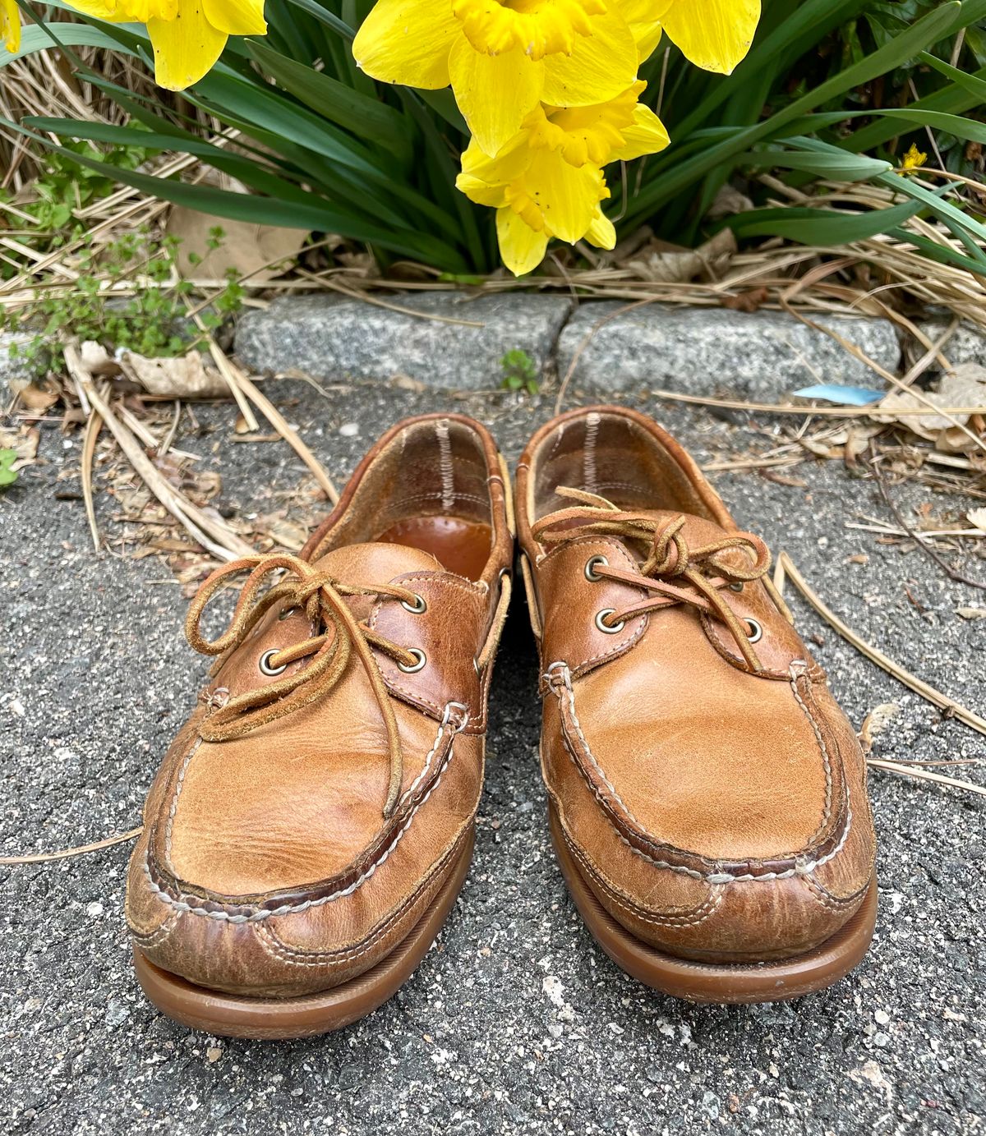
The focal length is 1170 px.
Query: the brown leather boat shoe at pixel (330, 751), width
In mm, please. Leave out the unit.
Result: 102
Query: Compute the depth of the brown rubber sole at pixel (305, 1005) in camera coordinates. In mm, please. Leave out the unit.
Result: 364
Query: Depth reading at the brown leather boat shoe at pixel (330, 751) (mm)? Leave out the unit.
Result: 396
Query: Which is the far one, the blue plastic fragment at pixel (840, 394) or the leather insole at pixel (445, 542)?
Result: blue plastic fragment
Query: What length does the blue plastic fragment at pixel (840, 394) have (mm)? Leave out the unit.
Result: 47
